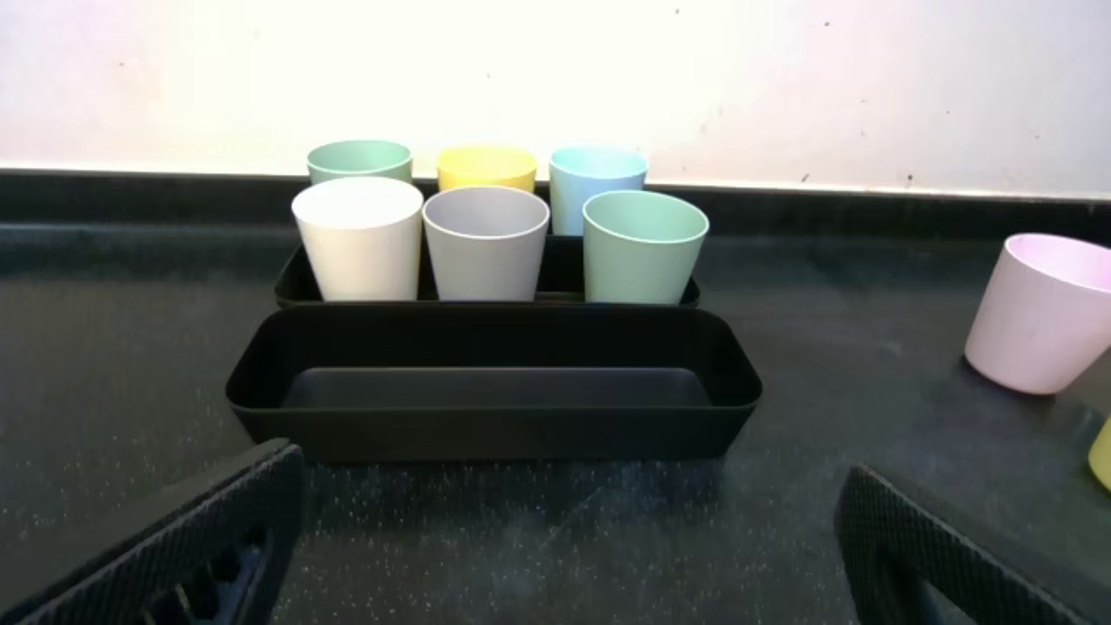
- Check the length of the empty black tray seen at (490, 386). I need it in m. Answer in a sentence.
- The maximum extent of the empty black tray seen at (490, 386) is roughly 0.262 metres.
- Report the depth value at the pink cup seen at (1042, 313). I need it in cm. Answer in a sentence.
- From the lens, the pink cup seen at (1042, 313) is about 32.5 centimetres away.
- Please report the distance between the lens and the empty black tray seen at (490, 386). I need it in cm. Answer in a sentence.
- Looking through the camera, the empty black tray seen at (490, 386) is about 33.3 centimetres away.
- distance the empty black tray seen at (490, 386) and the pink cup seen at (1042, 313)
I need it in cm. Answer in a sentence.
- Between the empty black tray seen at (490, 386) and the pink cup seen at (1042, 313), the distance is 32.5 centimetres.
